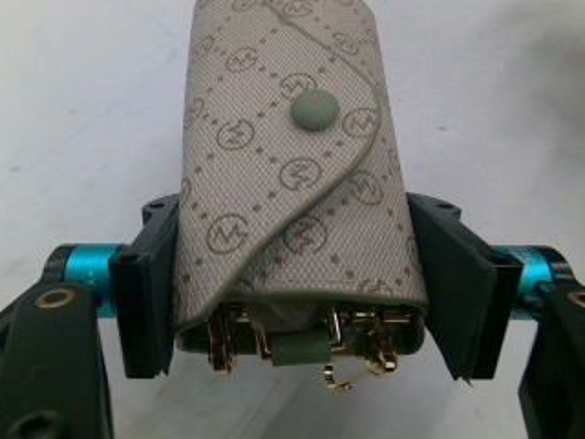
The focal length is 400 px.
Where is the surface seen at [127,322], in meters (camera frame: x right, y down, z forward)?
(-0.030, 0.019, 0.071)

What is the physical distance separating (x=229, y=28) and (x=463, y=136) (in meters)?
0.130

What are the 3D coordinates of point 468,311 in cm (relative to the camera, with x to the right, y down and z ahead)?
(3.2, 1.7, 7.4)

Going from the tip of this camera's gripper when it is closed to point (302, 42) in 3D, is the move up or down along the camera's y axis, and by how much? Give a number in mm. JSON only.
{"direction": "up", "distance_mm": 47}

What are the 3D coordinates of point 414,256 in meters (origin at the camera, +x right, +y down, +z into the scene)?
(0.024, 0.007, 0.079)

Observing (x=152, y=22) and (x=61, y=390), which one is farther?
(x=152, y=22)

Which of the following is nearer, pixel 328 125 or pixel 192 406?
pixel 328 125

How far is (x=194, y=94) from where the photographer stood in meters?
0.087

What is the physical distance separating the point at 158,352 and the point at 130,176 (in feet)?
0.348

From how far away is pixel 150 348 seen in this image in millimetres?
72

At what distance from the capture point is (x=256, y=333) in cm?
8.4

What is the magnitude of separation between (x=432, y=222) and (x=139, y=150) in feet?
0.425

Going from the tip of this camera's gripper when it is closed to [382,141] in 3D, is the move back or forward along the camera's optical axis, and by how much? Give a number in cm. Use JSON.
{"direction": "back", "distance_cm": 2.8}

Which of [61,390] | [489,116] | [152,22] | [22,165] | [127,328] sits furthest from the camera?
[152,22]

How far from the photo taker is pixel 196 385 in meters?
0.121

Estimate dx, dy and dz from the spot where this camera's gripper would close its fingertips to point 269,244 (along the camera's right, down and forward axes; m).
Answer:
(-0.005, -0.003, -0.044)

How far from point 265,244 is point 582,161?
0.174 metres

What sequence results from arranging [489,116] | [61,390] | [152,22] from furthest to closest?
[152,22] > [489,116] > [61,390]

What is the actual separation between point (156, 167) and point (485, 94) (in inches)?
6.31

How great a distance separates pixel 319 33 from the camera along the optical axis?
9.2cm

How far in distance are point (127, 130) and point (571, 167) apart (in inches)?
7.66

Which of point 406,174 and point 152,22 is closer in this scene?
point 406,174

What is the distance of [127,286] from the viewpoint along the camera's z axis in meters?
0.068

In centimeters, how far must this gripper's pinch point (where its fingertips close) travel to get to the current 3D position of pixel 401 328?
3.9

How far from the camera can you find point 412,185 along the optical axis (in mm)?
168

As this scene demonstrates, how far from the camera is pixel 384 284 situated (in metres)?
0.070

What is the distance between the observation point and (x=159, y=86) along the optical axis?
18.9 centimetres
